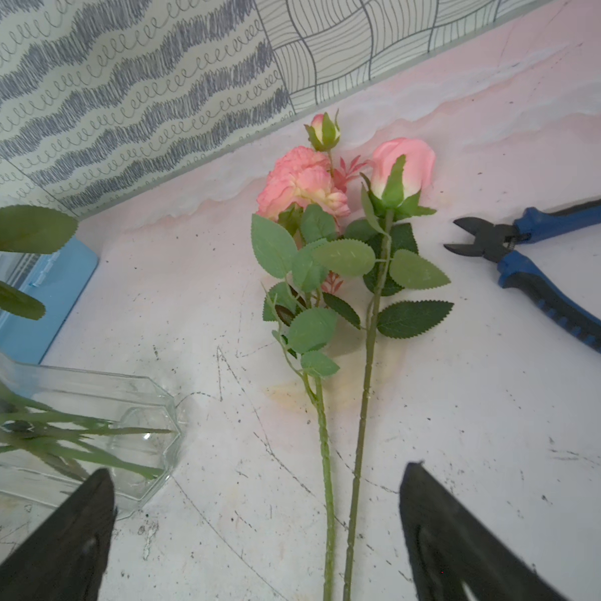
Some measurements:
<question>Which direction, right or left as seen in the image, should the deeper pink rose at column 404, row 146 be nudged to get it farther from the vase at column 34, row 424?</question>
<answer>Right.</answer>
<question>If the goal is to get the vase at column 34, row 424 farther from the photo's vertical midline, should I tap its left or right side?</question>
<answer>Right.</answer>
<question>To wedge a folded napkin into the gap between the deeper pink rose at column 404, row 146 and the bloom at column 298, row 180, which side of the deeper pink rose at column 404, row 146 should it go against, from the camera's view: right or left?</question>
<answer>Left.</answer>
